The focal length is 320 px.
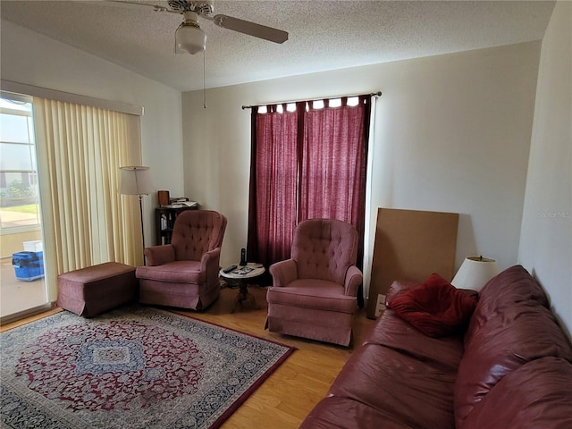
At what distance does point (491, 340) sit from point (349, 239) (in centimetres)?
176

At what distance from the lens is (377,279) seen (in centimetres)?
328

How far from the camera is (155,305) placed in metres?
3.34

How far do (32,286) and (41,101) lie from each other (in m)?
1.97

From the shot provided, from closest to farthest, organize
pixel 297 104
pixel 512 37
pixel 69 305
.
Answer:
1. pixel 512 37
2. pixel 69 305
3. pixel 297 104

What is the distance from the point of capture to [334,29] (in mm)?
2539

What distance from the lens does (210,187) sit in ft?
14.4

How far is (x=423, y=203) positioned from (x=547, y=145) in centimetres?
122

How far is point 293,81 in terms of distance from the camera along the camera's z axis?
3.70 meters

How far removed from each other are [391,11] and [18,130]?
3528 mm

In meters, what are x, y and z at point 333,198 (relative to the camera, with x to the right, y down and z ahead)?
(0.53, -0.17, 3.51)

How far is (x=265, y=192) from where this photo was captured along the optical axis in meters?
3.90

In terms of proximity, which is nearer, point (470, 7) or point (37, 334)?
point (470, 7)

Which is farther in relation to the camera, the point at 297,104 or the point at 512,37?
the point at 297,104

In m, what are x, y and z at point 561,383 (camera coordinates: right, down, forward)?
(0.79, 0.49, 0.91)

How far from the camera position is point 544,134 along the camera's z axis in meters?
2.15

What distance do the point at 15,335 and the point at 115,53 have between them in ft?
9.07

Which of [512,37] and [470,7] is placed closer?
[470,7]

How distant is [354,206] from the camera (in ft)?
11.1

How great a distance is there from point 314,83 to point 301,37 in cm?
92

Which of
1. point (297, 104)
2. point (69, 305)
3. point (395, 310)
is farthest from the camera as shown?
point (297, 104)

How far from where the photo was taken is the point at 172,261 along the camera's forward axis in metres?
3.62

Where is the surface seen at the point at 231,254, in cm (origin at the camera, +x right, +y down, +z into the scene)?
(-74, 55, 432)
